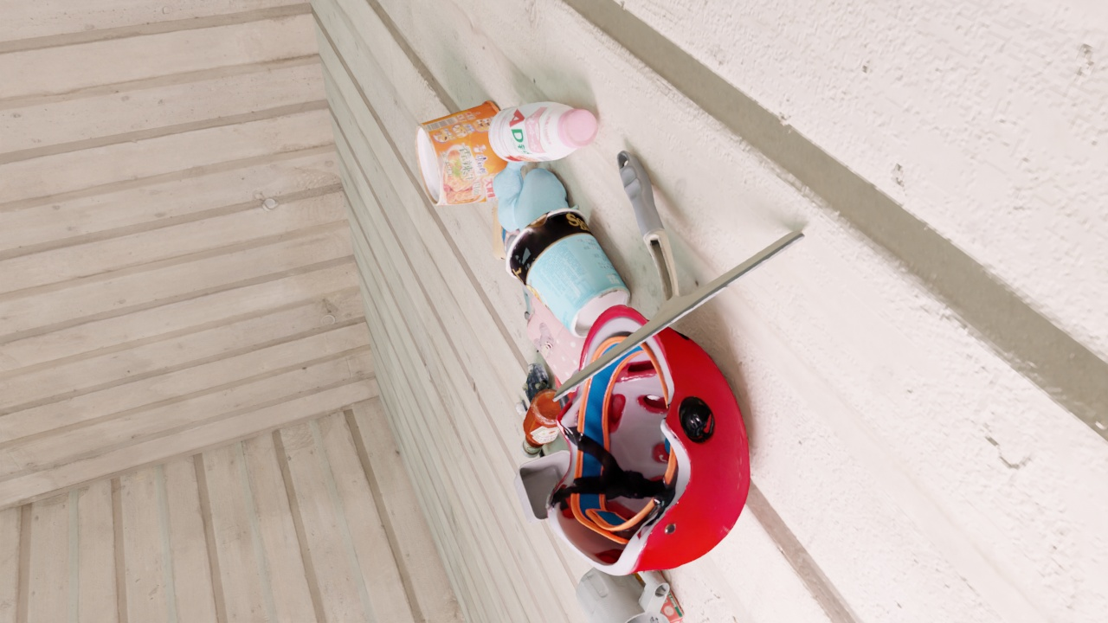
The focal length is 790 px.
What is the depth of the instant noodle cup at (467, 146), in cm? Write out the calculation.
Edges: (486, 100), (486, 201)
Physical size ≈ 14.8 cm
Apparent size = 201 - 100 = 101 px
Depth = focal length × physical size / apparent size = 790 × 14.8 / 101 = 115.8 cm
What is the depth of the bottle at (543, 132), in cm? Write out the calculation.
Edges: (488, 131), (597, 131)
Physical size ≈ 12.6 cm
Apparent size = 597 - 488 = 109 px
Depth = focal length × physical size / apparent size = 790 × 12.6 / 109 = 91.3 cm
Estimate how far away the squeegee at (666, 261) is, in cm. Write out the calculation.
Edges: (553, 399), (802, 231)
Physical size ≈ 27.1 cm
Apparent size = √((802 - 553)² + (399 - 231)²) = 300 px
Depth = focal length × physical size / apparent size = 790 × 27.1 / 300 = 71.4 cm
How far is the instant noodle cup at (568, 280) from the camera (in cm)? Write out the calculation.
Edges: (514, 234), (586, 333)
Physical size ≈ 13.9 cm
Apparent size = √((586 - 514)² + (333 - 234)²) = 122 px
Depth = focal length × physical size / apparent size = 790 × 13.9 / 122 = 90.0 cm
